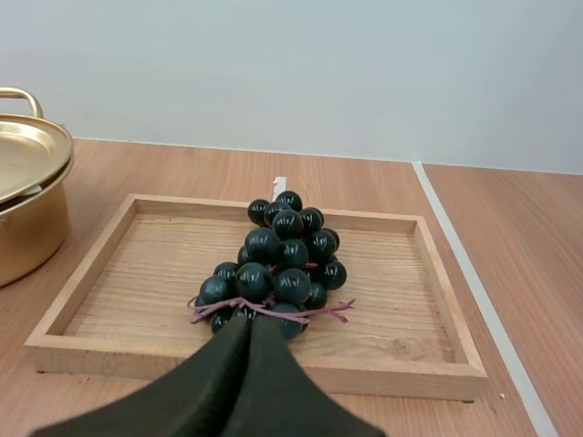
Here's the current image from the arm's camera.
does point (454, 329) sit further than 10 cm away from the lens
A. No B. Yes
B.
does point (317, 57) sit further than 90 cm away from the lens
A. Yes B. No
B.
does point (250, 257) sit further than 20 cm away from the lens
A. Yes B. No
A.
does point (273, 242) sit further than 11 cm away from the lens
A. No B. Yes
B.
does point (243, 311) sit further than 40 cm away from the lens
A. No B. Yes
A.
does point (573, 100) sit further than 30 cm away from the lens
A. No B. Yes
B.
